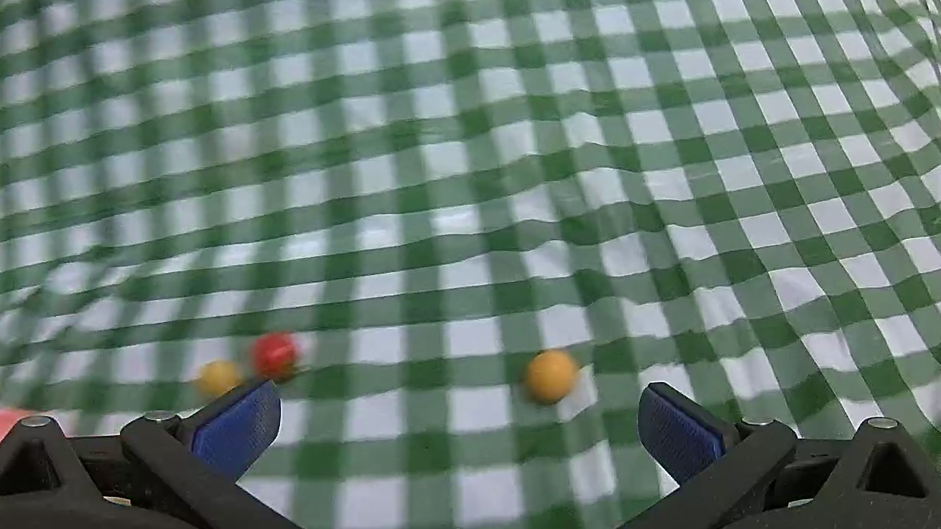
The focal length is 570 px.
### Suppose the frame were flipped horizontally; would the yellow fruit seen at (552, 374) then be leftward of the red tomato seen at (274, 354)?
yes

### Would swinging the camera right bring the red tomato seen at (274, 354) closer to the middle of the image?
no

